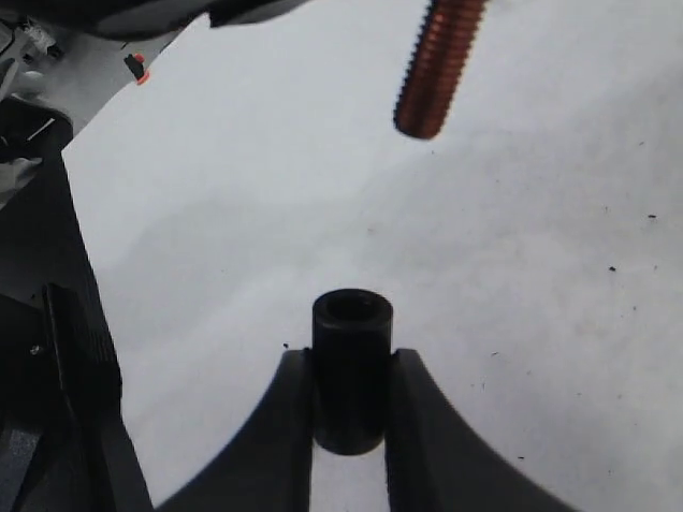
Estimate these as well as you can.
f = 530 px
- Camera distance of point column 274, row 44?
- The depth is 49.0 cm.
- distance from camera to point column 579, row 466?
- Roughly 22.3 cm from the viewpoint.
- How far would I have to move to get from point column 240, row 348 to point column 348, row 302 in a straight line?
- It's about 24.6 cm.
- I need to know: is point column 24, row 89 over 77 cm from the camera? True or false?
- True.
